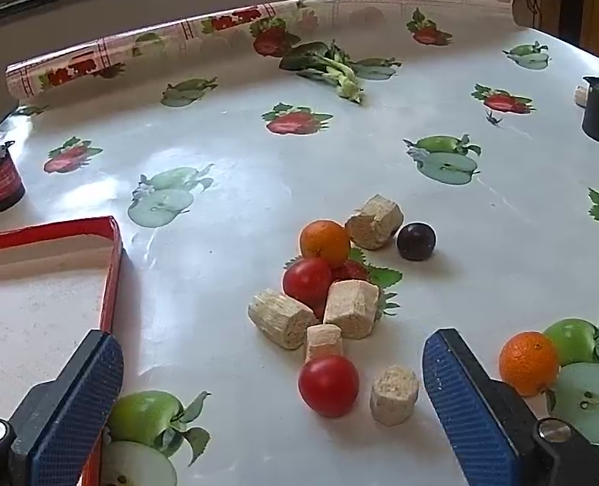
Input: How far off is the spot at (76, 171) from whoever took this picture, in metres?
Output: approx. 0.475 metres
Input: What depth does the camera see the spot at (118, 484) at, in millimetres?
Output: approx. 214 millimetres
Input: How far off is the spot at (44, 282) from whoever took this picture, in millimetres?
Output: approx. 334 millimetres
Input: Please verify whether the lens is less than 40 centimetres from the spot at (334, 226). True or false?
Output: true
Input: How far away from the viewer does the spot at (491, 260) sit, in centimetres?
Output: approx. 32.6 centimetres
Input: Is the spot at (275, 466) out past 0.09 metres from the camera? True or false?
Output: true
